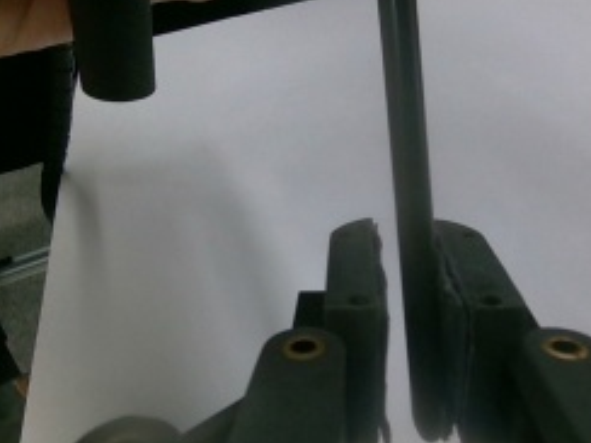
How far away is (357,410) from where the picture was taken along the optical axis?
7.5 centimetres

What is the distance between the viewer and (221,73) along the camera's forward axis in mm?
395

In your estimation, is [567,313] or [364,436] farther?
[567,313]

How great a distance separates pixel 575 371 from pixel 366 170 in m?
0.219

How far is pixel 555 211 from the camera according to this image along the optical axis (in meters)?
0.223

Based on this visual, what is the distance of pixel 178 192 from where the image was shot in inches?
11.57

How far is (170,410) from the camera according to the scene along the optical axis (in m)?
0.194

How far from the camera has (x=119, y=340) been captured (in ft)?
0.735

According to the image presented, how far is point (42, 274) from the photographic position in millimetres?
1339

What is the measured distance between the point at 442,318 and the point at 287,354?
0.086 feet

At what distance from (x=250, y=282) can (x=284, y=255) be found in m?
0.020

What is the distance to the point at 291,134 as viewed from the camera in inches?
12.46

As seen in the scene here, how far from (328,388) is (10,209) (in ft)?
5.662

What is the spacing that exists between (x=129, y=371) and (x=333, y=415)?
0.564ft

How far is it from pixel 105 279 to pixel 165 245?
3.1cm

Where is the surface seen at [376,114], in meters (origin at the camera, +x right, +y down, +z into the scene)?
(0.049, -0.064, 0.313)

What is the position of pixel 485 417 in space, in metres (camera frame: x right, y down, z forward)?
(0.028, 0.028, 0.073)

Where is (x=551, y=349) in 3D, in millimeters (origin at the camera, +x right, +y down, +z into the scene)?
(34, 17, 65)

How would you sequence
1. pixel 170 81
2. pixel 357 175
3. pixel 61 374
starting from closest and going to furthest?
pixel 61 374, pixel 357 175, pixel 170 81

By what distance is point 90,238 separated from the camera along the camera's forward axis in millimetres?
279

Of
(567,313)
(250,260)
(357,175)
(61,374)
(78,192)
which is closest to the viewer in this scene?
(567,313)

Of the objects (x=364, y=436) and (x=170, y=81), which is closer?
(x=364, y=436)

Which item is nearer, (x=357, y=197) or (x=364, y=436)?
(x=364, y=436)
